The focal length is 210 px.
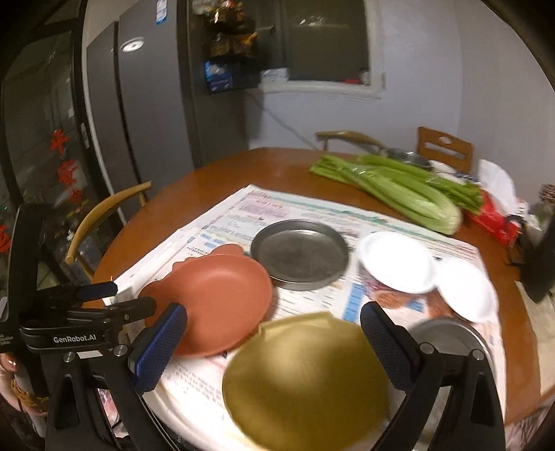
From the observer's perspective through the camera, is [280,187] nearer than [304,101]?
Yes

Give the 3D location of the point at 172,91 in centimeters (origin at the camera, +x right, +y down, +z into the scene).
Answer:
(-46.6, -68.3, 69.5)

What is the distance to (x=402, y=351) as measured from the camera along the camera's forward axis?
0.210 feet

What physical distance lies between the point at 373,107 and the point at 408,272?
1.316 m

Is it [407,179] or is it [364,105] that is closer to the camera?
[407,179]

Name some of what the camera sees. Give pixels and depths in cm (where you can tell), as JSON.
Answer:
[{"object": "steel bowl", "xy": [447, 335]}, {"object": "red packet", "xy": [493, 219]}, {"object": "yellow plate", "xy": [305, 378], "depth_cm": 17.1}, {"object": "steel pan", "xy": [300, 255], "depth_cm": 31.1}, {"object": "dark fridge", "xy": [156, 104], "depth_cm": 75.3}]

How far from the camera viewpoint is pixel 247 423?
13.0cm

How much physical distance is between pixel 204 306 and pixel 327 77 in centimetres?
147.1

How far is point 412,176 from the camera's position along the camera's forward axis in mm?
430

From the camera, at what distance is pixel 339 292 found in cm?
25.3

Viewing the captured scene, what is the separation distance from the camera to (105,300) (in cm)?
23.9

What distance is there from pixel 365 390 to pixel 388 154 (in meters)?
0.643

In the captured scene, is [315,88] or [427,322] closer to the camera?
[427,322]

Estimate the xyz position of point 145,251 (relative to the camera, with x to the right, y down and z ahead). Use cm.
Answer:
(-23.5, 1.7, 33.2)

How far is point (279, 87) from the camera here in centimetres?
115.3

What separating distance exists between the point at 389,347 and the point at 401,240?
0.222 metres

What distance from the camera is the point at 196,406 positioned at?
0.150 metres

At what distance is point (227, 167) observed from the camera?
0.627m
